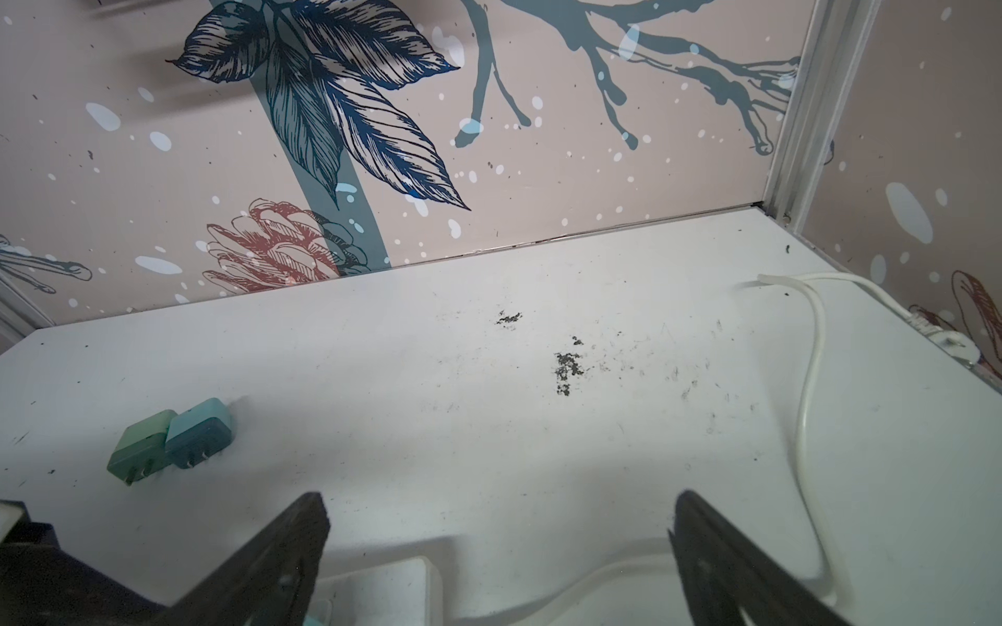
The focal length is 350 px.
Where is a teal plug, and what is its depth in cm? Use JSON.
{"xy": [200, 433], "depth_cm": 30.4}
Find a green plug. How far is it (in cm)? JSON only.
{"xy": [137, 459], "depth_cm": 30.2}
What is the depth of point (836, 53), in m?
0.38
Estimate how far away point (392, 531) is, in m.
0.24
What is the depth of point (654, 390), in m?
0.29
